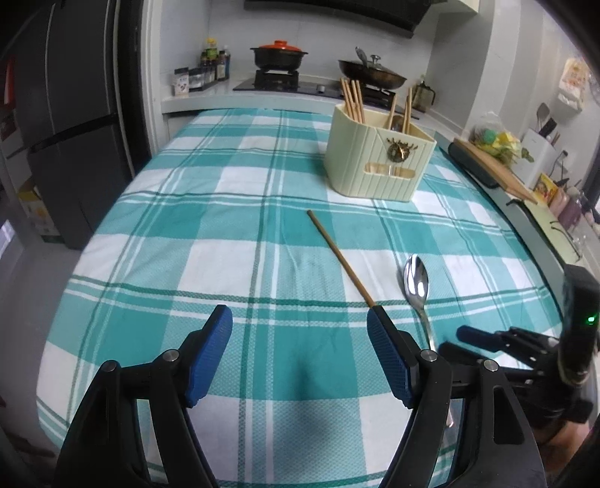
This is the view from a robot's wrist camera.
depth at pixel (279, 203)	12.8 inches
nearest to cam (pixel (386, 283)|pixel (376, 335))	Pixel (376, 335)
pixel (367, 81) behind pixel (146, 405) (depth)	24.5 inches
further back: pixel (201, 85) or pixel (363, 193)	Pixel (201, 85)
